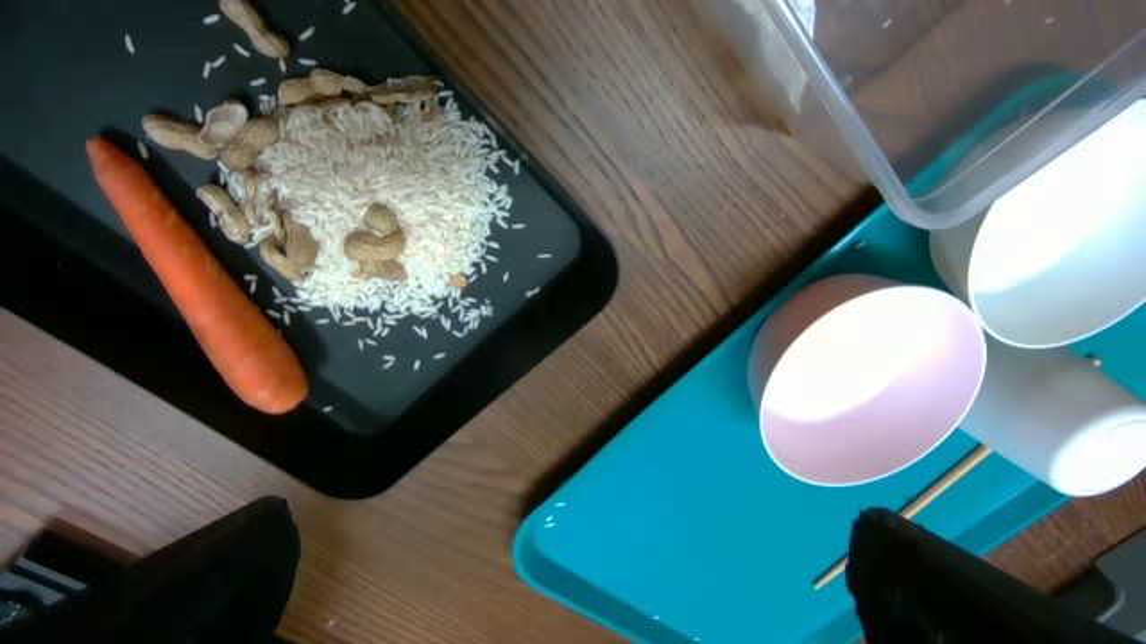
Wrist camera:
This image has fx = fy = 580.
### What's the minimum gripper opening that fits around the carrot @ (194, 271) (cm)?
2.4 cm

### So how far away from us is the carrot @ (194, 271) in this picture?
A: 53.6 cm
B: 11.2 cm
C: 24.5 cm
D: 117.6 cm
C

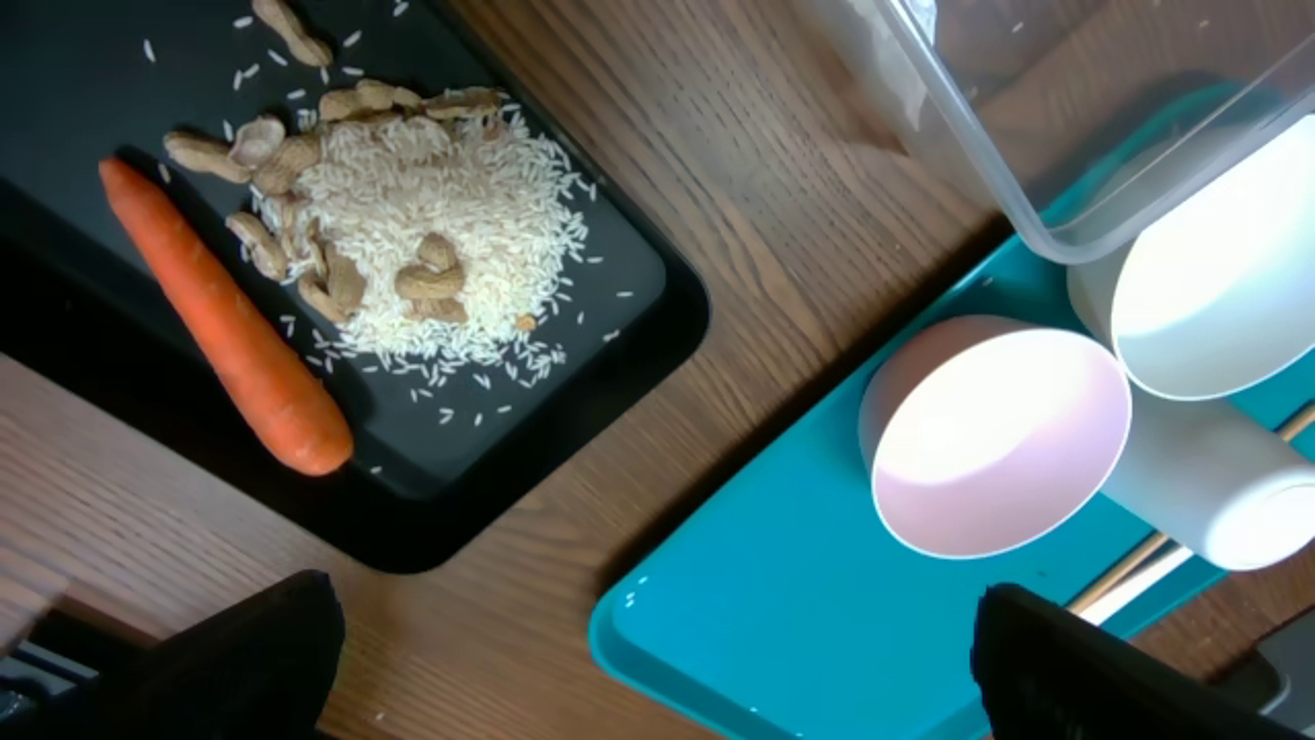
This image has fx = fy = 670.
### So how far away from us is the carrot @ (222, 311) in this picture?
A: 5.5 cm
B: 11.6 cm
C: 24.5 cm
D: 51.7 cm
C

